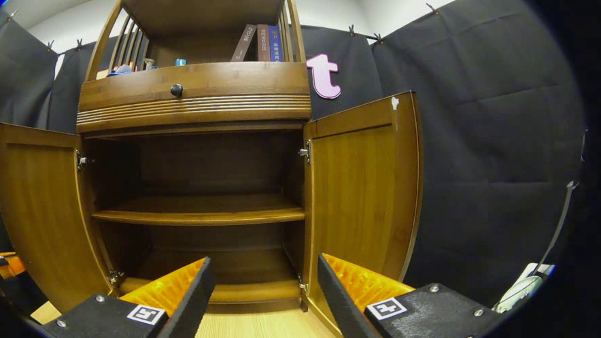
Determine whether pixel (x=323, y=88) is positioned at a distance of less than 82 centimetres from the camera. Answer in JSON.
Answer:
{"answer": false}
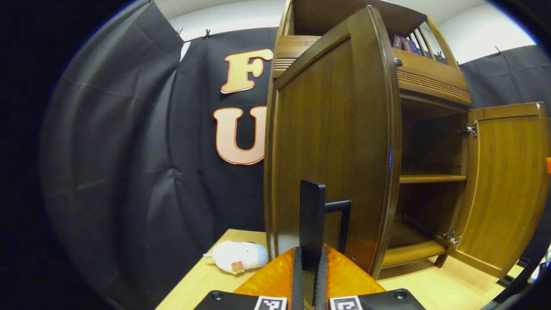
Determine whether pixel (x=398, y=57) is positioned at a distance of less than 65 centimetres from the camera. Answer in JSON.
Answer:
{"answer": true}
